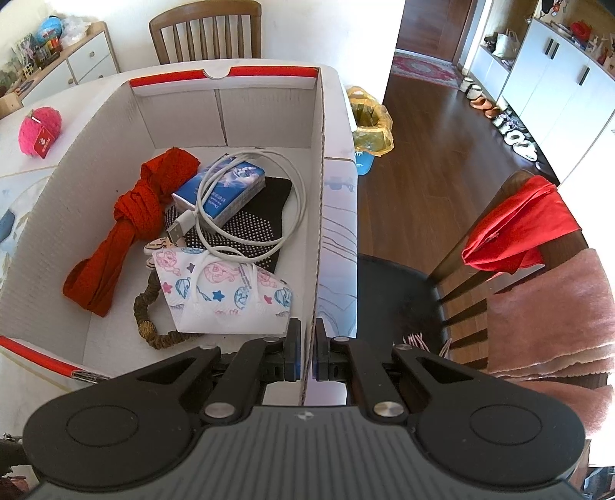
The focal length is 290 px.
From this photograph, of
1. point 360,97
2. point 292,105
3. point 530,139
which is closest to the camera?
point 292,105

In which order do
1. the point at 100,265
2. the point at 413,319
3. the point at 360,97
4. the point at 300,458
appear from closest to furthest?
1. the point at 300,458
2. the point at 100,265
3. the point at 413,319
4. the point at 360,97

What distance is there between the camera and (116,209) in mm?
214

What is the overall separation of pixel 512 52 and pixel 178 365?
109.48 inches

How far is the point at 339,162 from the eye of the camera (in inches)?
6.77

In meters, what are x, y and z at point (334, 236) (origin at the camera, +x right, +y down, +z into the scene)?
(0.015, -0.011, 0.150)

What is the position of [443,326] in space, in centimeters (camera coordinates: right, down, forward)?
(29.4, 14.9, 55.3)

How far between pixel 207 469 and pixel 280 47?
128.7 centimetres

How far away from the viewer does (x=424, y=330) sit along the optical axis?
1.796 feet

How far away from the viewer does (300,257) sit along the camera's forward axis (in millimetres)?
247

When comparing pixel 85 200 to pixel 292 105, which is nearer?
pixel 85 200

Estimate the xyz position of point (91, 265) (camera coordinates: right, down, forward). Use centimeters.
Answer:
(-17.7, 0.8, 18.9)

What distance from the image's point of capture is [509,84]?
1.49m

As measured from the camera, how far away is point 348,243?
150 millimetres

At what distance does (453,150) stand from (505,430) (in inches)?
69.13

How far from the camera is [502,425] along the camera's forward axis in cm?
4.2

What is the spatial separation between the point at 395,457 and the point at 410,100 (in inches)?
82.18

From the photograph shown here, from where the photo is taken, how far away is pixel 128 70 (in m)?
0.97

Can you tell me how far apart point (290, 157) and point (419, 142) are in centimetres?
142.4

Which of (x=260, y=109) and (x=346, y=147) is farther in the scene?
(x=260, y=109)

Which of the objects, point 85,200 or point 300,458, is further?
point 85,200

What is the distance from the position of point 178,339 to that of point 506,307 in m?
0.41

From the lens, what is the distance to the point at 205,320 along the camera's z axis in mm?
193
